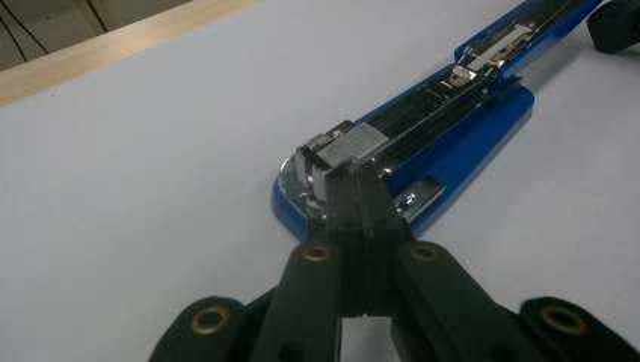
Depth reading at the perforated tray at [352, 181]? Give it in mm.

The camera can't see the perforated tray from here.

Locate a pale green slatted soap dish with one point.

I don't see any pale green slatted soap dish in this image.

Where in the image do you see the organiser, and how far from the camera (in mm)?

No organiser in view, so I can't say.

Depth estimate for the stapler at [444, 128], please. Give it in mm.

About 131 millimetres.

